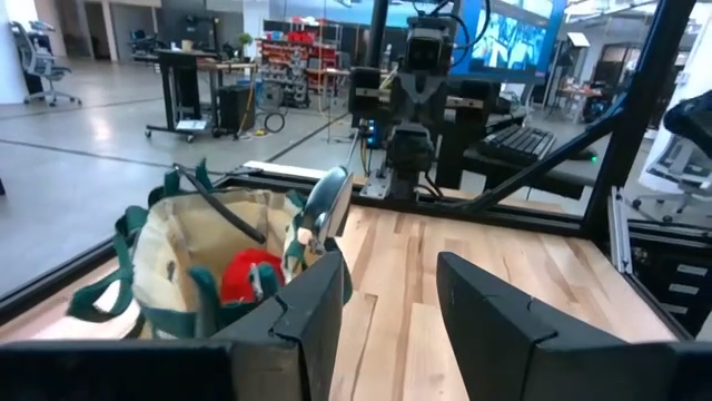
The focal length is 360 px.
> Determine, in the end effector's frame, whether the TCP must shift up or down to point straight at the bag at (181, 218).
Down.
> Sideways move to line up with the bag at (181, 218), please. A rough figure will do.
Left by 181 mm.
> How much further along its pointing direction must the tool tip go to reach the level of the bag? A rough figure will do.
222 mm.
